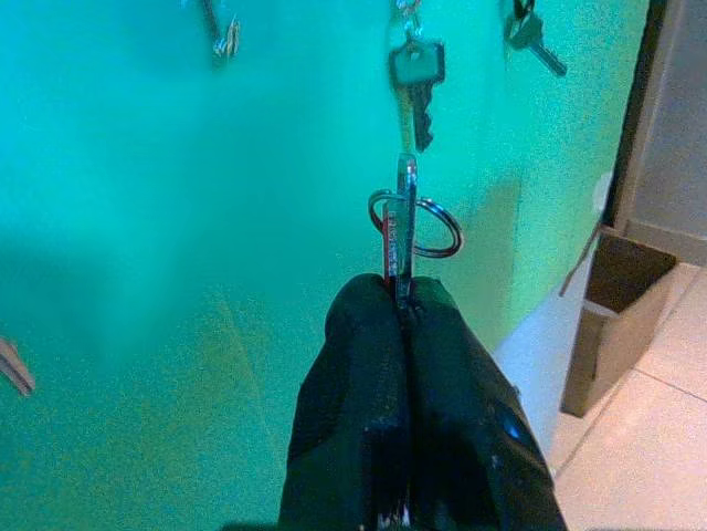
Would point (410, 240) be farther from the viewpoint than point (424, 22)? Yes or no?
no
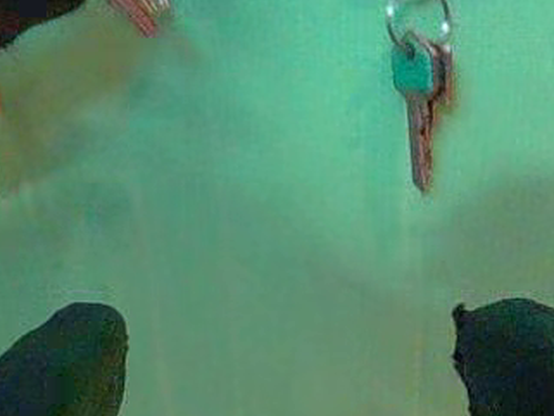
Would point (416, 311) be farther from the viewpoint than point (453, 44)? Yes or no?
yes
